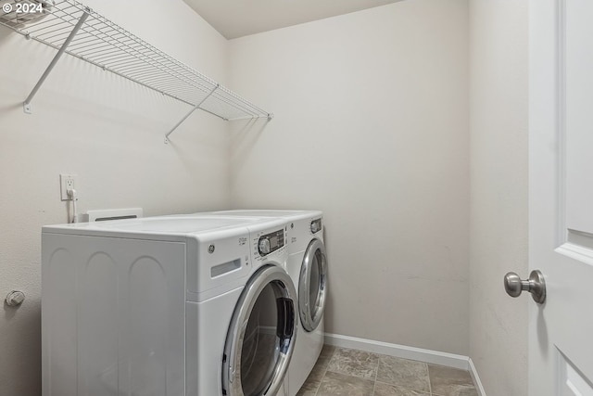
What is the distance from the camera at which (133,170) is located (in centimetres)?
156

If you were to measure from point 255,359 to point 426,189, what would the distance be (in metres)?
1.46

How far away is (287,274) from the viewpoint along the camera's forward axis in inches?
48.4

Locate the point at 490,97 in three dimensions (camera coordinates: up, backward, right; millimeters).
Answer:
(479, -1324, 929)

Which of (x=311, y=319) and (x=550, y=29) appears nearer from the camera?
(x=550, y=29)

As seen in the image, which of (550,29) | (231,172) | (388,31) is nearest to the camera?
(550,29)

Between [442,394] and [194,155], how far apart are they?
2.17m

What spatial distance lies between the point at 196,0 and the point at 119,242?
1.81m

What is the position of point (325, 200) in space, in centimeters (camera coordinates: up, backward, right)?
(-2, -210, 22)

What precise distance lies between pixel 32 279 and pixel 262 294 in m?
0.93

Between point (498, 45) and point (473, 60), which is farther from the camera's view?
point (473, 60)

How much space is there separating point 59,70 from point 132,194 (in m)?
0.64

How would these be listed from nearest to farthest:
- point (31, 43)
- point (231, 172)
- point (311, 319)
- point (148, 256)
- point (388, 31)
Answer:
point (148, 256) < point (31, 43) < point (311, 319) < point (388, 31) < point (231, 172)

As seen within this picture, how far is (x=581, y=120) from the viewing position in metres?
0.46

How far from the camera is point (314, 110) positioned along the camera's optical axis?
7.04 ft

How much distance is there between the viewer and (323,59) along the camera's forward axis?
6.95 ft

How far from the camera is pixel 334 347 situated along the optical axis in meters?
2.06

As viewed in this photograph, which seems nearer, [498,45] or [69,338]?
[69,338]

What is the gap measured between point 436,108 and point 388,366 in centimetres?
173

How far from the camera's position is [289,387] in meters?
1.36

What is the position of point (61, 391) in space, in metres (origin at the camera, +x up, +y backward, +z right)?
(-0.70, -1.01, -0.85)

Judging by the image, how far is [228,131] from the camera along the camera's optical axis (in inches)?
95.6

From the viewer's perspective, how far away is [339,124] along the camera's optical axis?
81.7 inches
